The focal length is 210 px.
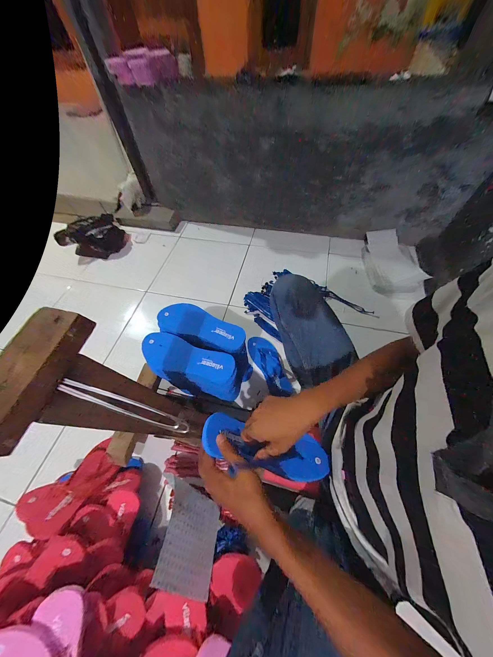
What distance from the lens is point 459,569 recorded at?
0.475 ft

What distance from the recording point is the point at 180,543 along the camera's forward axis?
1.401 ft

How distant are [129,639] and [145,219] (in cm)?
142.4

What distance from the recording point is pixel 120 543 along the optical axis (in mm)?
449

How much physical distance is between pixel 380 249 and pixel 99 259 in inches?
52.70

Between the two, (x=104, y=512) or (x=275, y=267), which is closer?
(x=104, y=512)

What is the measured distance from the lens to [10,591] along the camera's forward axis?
1.199ft

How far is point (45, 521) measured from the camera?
0.43m

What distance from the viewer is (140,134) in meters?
0.84

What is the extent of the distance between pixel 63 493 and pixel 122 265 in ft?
3.14

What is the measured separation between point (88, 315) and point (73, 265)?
28.5 cm

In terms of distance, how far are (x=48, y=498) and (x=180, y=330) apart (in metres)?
0.46

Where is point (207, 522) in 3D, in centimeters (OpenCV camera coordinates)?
(-9.0, 45.0, 48.7)

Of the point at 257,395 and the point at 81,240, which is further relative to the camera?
the point at 81,240

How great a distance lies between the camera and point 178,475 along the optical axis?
22.85 inches

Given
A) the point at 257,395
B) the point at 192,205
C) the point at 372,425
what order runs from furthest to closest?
the point at 192,205
the point at 257,395
the point at 372,425

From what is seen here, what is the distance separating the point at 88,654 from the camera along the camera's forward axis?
319 mm

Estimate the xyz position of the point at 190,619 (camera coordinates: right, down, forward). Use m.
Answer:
(-0.106, 0.551, 0.397)

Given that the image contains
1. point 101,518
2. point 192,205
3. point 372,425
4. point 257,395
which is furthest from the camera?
point 192,205

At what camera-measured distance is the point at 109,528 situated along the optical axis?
0.46 metres

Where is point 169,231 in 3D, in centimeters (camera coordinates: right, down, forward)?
(-40.7, -51.3, 111.4)

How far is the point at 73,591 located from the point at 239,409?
0.45 metres

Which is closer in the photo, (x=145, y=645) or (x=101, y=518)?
(x=145, y=645)
